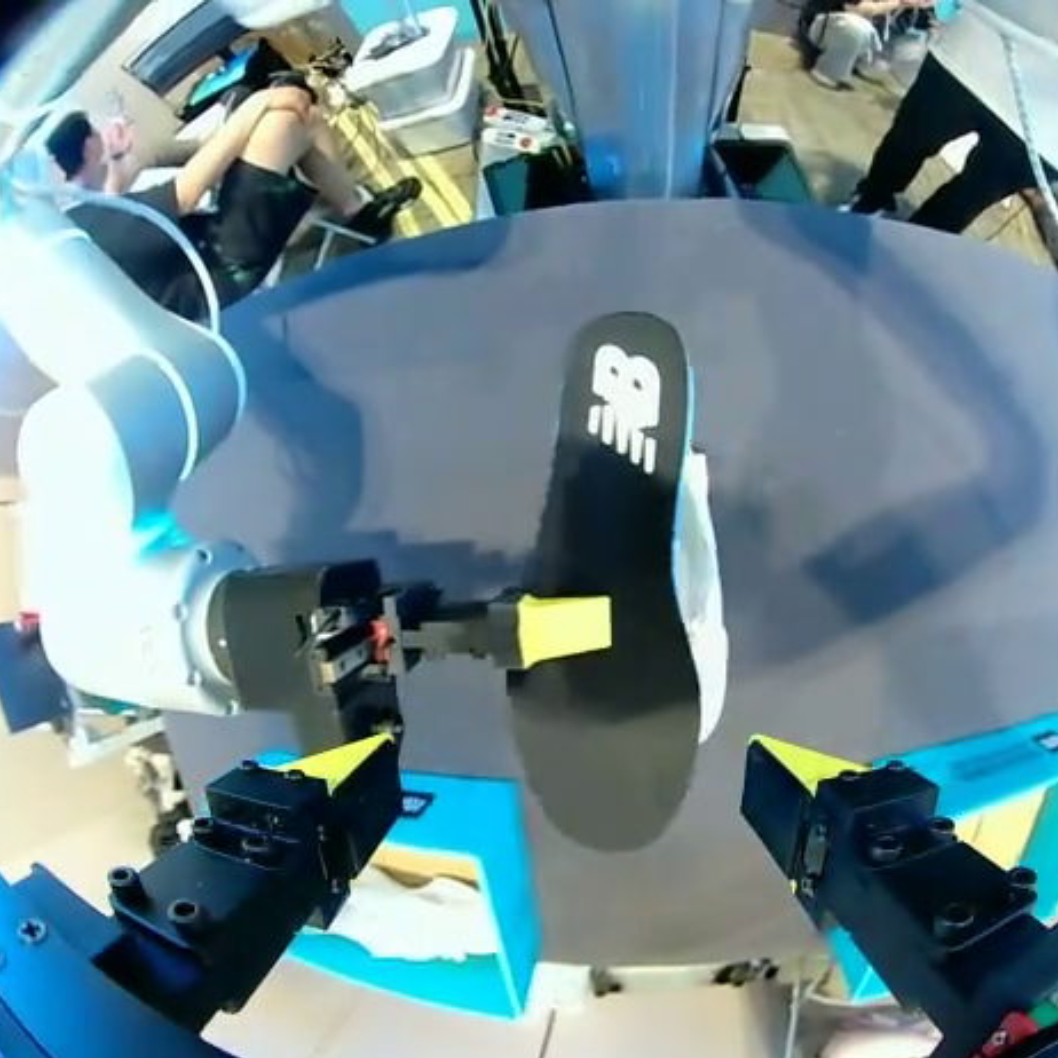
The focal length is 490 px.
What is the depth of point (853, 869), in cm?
5.2
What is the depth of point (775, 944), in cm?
47.1
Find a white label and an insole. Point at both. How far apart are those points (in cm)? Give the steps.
White label: at (628, 379), depth ≈ 20.5 cm
Insole: at (608, 720), depth ≈ 20.8 cm
Gap in the image plane ≈ 15.2 cm
Depth gap = 20.8 - 20.5 = 0.3 cm
Total distance = √(gap in the image plane² + depth gap²) = √(15.2² + 0.3²) = 15.2 cm
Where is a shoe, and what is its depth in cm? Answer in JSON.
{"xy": [374, 218], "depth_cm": 119.6}
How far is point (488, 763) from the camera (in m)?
0.501
